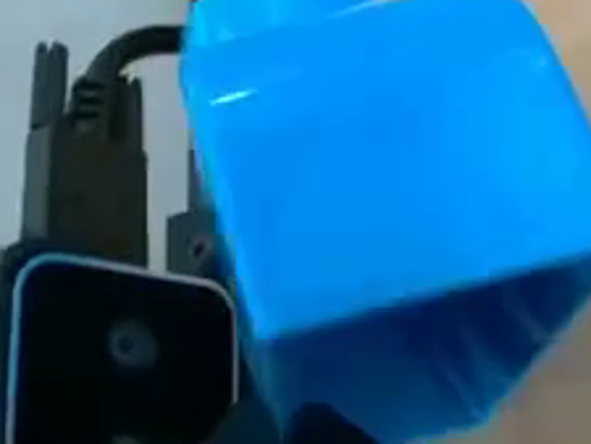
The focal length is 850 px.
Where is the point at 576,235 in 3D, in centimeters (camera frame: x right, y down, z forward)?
(2.4, 0.1, 7.6)

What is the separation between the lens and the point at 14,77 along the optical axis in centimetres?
182.9

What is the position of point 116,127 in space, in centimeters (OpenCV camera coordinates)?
(-3.4, -1.7, 15.8)

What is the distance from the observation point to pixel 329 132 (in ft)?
0.267

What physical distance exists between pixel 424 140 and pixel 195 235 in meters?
0.089

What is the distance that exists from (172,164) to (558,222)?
0.110 m

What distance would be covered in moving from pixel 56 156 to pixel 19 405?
48 mm

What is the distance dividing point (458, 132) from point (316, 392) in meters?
0.033

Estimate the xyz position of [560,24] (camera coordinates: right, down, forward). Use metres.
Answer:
(0.037, -0.028, 0.129)

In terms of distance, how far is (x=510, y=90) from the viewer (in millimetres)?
82

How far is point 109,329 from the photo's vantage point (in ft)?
0.417

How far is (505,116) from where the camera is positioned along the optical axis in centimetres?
8.1

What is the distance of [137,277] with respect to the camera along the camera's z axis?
133mm

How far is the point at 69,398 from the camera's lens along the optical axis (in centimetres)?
12.0

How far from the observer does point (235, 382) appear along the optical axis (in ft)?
0.464

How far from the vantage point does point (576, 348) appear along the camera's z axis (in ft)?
0.386

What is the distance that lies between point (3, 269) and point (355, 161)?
0.063 m
